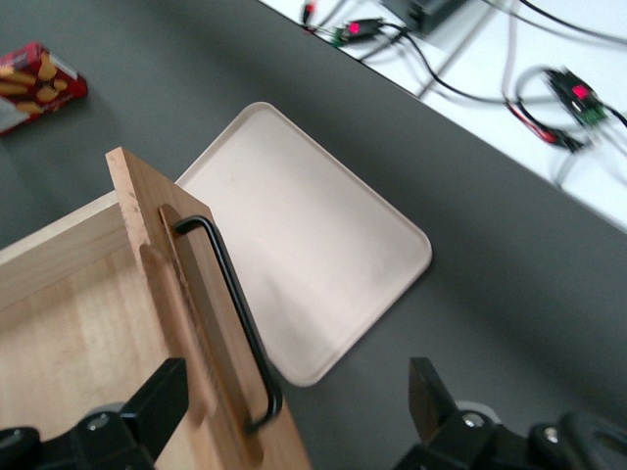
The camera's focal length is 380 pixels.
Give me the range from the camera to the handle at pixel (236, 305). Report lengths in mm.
~231 millimetres
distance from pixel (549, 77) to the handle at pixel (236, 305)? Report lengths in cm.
~54.7 centimetres
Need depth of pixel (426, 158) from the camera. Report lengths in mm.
~543 millimetres
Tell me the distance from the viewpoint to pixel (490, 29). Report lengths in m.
~0.568 metres
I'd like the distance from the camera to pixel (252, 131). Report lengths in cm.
~61.8 centimetres
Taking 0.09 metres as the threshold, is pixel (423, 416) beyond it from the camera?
Yes
